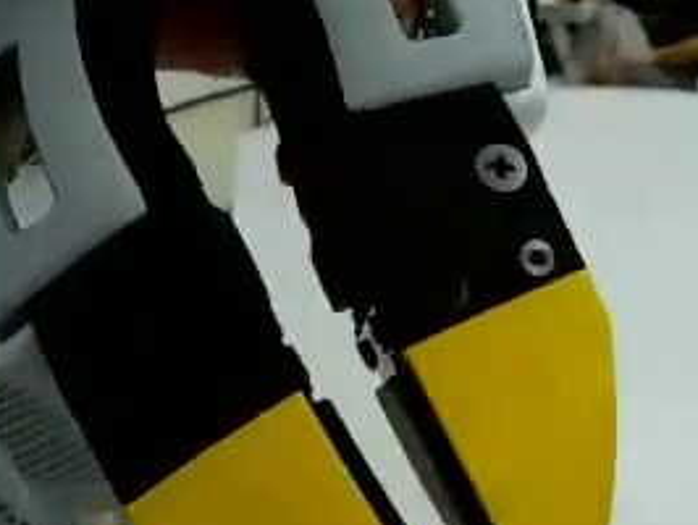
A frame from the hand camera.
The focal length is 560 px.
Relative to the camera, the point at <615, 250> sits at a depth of 0.33 m.
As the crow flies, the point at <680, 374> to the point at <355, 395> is 0.16 m.
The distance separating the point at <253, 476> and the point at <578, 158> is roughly 0.48 m.
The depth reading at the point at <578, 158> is 0.47 m.
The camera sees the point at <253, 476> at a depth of 0.06 m.
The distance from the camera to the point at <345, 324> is 0.31 m.
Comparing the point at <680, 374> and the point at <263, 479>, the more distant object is the point at <680, 374>.
